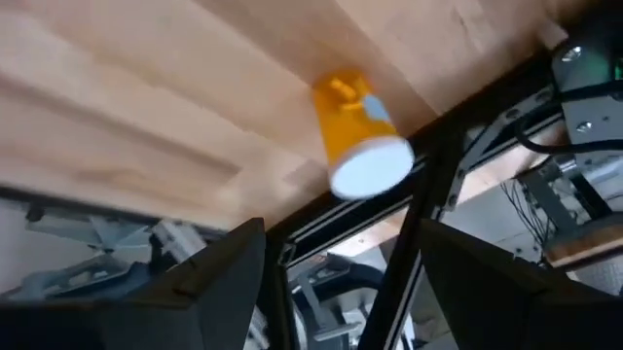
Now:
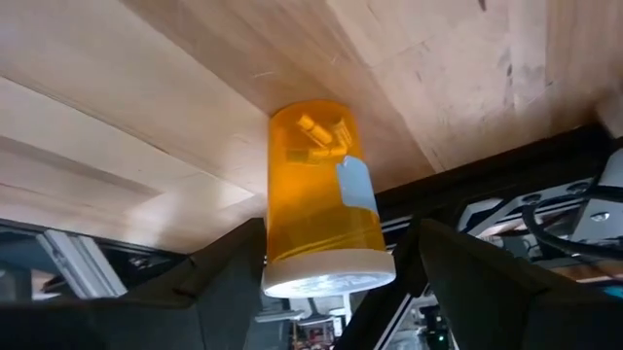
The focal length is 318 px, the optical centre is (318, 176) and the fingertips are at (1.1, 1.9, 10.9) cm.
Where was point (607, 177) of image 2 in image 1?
[563, 83]
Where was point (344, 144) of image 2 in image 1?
[363, 93]
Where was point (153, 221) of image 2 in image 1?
[234, 200]
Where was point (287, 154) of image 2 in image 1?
[327, 109]
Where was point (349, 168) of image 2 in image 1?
[371, 100]
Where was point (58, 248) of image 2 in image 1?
[169, 234]
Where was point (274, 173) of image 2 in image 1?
[323, 123]
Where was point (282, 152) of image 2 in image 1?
[324, 108]
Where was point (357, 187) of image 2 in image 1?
[377, 111]
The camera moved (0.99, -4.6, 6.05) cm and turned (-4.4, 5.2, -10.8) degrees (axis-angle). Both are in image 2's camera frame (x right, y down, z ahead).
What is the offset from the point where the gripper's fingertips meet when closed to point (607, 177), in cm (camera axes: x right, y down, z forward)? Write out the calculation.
Match in image 1: (563, 83)
Lens distortion: small
With the camera's turn undone = (563, 83) rotated by (4.4, -5.2, 10.8) degrees = (538, 106)
Shift in y = 106 - 177 = -71 px
Pixels from centre = 106 - 176 = -70 px
Depth = (focal length * move down - pixels from centre * move ahead) / shift = (318 * (-4.6) - (-70) * 6.05) / (-71) = (-1462.8 - (-423.5)) / (-71) = -1039.3 / (-71) = 14.6 cm
Right of the camera ~ 13.5 cm
Down from the camera ~ 0.1 cm
From the fingertips = (right, down, depth) - fingertips = (13.5, 0.1, 14.6) - (1.1, 1.9, 10.9) = (12.4, -1.8, 3.7) cm
Is that point where the fingertips would close? no
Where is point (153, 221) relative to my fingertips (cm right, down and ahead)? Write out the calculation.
Match in image 1: (234, 200)
Lens distortion: small
With the camera's turn undone = (234, 200) rotated by (4.4, -5.2, 10.8) degrees = (202, 157)
Shift in y = 157 - 221 = -64 px
Pixels from centre = 157 - 176 = -19 px
Depth = (focal length * move down - pixels from centre * move ahead) / shift = (318 * (-4.6) - (-19) * 6.05) / (-64) = (-1462.8 - (-114.95)) / (-64) = -1347.85 / (-64) = 21.1 cm
Right of the camera ~ -11.1 cm
Down from the camera ~ 3.0 cm
From the fingertips = (right, down, depth) - fingertips = (-11.1, 3.0, 21.1) - (1.1, 1.9, 10.9) = (-12.2, 1.1, 10.2) cm
Is that point where the fingertips would close? no
